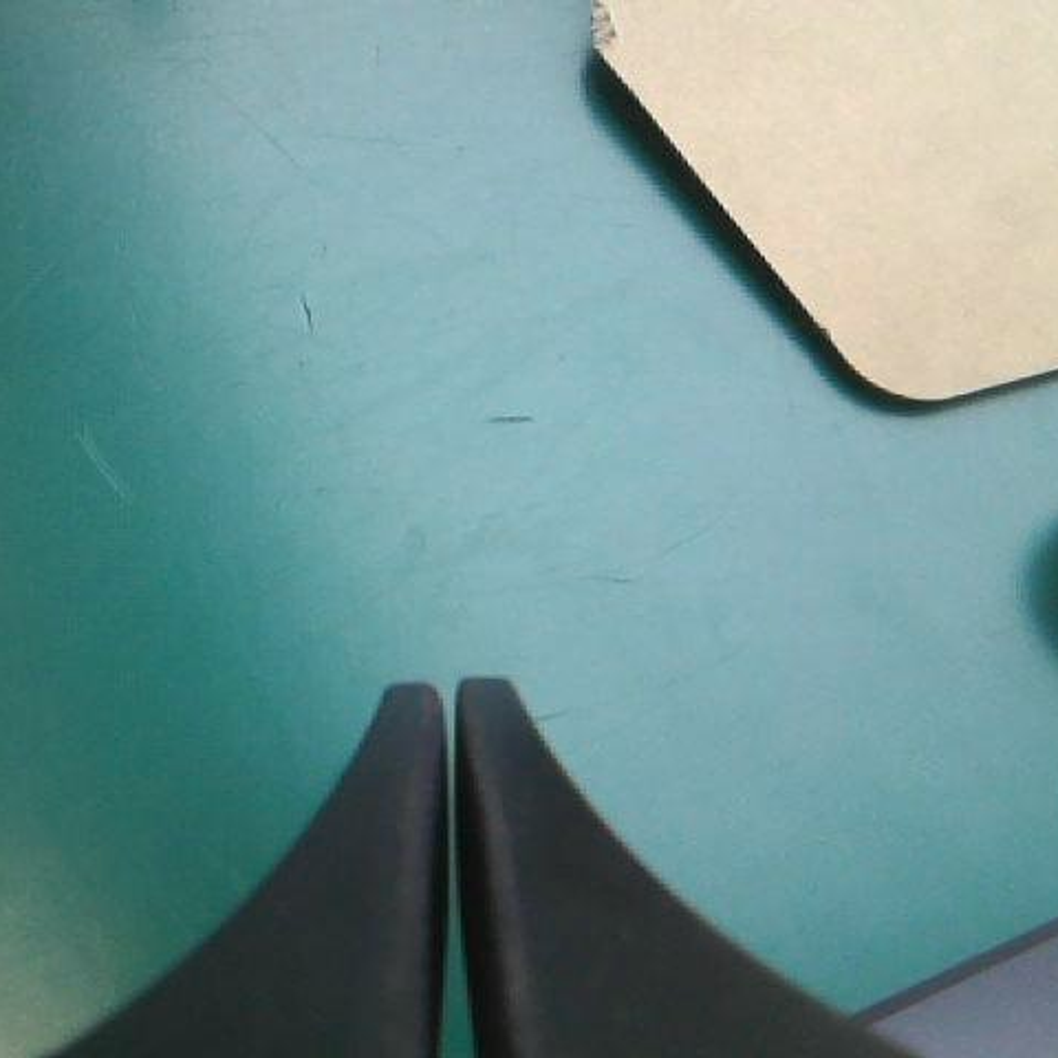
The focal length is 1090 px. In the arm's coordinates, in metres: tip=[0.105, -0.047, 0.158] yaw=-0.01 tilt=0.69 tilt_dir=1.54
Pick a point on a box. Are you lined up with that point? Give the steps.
Box: at (891, 179)
Spot straight below the gripper: (445, 798)
Gap right in the picture ~ 0.107 m
Gap up in the picture ~ 0.133 m
Picture right, in the arm's axes = (cos(yaw), sin(yaw)) = (cos(-0.01), sin(-0.01)) = (1.000, -0.010)
Picture up, in the arm's axes = (-sin(yaw), cos(yaw)) = (0.010, 1.000)
Move = gap right * picture right + gap up * picture up = 0.107 * (1.000, -0.010) + 0.133 * (0.010, 1.000) = (0.108, 0.132) m
Target = tip + move = (0.105, -0.047) + (0.108, 0.132) = (0.213, 0.085) m
Length of the move = sqrt(0.108**2 + 0.132**2) = 0.171 m
Lined up (within 0.02 m)? 0.171 >= 0.02, so no
